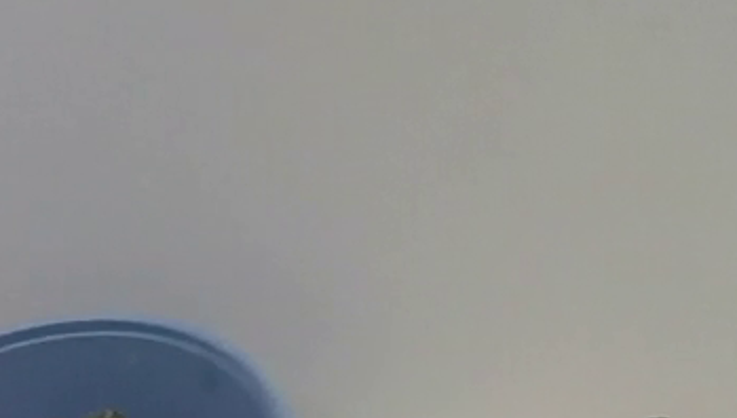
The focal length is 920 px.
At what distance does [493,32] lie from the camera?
1.563 feet

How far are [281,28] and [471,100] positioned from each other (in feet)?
0.35

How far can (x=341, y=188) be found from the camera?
1.738ft

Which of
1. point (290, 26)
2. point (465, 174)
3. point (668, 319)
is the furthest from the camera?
point (668, 319)

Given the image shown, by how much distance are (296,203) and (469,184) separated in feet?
0.33

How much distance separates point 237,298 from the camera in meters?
0.58

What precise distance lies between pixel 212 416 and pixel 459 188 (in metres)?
0.19

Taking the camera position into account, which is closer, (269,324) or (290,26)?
(290,26)

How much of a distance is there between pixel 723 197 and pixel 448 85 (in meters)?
0.18

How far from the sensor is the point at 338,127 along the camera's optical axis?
1.667 feet

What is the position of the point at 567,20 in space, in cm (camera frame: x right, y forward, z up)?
(10.1, 47.2, 9.4)

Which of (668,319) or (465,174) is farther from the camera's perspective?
(668,319)

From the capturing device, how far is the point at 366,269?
0.56 meters

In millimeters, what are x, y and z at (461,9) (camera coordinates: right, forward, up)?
(47, 471, 98)

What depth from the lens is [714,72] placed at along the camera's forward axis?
48.5cm

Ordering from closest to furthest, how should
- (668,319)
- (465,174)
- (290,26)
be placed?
(290,26)
(465,174)
(668,319)

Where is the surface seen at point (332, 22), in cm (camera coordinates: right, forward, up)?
(-1.7, 47.6, 9.2)

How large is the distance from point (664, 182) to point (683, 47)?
8.1 centimetres

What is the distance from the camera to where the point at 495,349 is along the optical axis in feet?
1.95

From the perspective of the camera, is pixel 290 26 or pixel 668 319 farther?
pixel 668 319

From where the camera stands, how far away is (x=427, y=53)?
1.585 ft

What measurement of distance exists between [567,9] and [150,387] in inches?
11.85

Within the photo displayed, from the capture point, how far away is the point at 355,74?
19.34 inches
